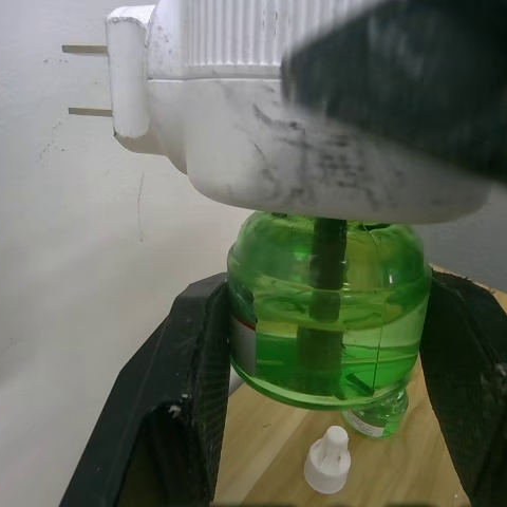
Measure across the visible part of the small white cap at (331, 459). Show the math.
Physical size ~ 2.7 cm
Edge pixels: (307, 453), (350, 465)
Size in the image = sqrt((350 - 307)**2 + (465 - 453)**2) = 45 px
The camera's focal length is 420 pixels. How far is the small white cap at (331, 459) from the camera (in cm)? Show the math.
Distance = focal length * physical size / size in the image = 420 * 2.7 / 45 = 25.2 cm
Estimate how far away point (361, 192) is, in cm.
5.4
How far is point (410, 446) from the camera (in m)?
0.285
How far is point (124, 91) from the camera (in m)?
0.072
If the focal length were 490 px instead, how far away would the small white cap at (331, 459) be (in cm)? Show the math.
Distance = focal length * physical size / size in the image = 490 * 2.7 / 45 = 29.4 cm
